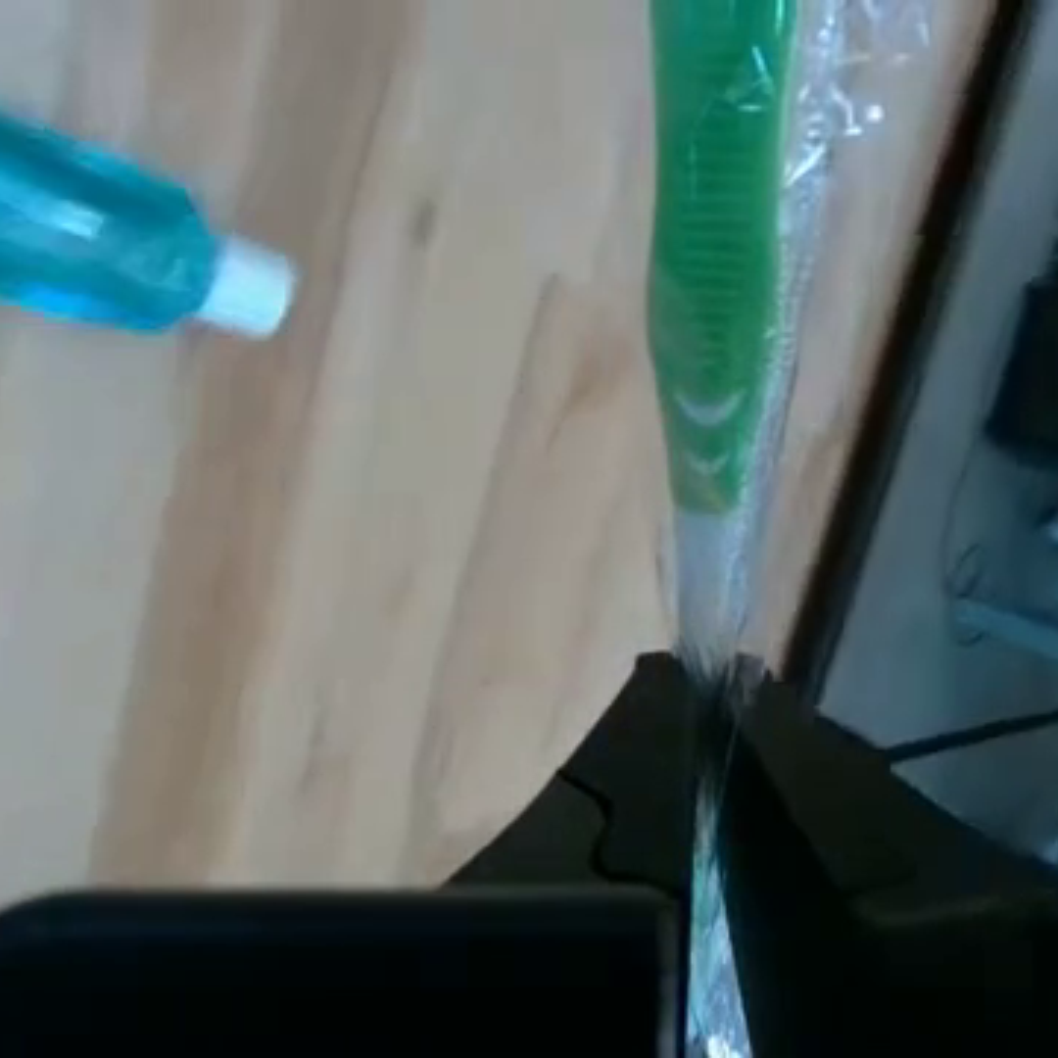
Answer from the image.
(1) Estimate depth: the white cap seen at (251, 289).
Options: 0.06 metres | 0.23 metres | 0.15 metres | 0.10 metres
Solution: 0.23 metres
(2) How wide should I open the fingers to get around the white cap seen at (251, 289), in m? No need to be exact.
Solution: 0.02 metres
